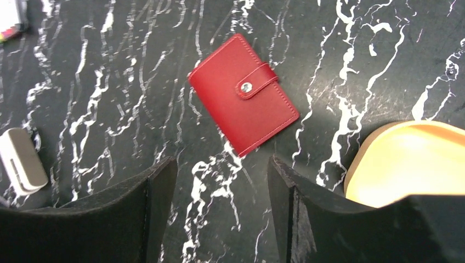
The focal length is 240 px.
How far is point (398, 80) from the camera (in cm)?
20.8
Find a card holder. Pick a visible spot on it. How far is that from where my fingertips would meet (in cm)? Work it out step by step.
Where the fingertips would meet: pixel (220, 162), depth ~ 14.9 cm
Card holder: pixel (242, 101), depth ~ 23.8 cm
Ahead = object depth - fingertip depth = 23.8 - 14.9 = 8.9 cm
Right of the fingertips ~ 1.7 cm
Down from the fingertips ~ -5.0 cm
Distance = sqrt(ahead**2 + right**2 + down**2) = sqrt(8.9**2 + 1.7**2 + (-5.0)**2) = 10.3 cm
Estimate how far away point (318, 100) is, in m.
0.232
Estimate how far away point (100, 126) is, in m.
0.334
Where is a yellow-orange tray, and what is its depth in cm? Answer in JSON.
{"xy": [406, 159], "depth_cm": 20.6}
